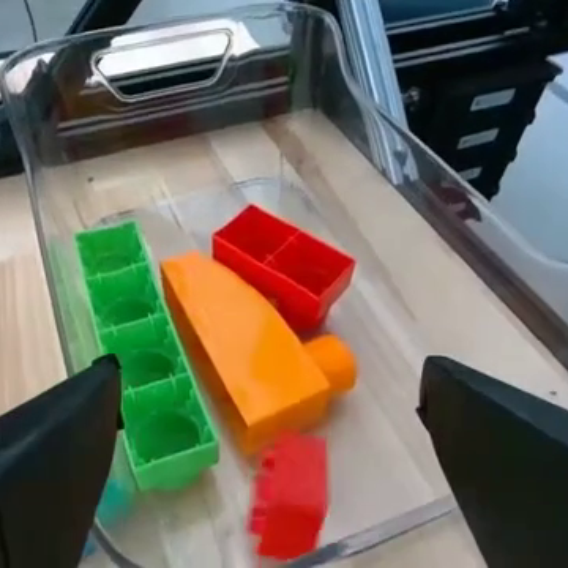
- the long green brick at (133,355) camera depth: 8.3 inches.
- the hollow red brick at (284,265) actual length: 2.6 inches.
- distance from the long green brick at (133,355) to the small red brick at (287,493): 3.2 inches.
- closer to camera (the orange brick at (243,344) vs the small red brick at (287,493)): The small red brick.
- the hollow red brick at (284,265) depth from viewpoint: 9.5 inches.
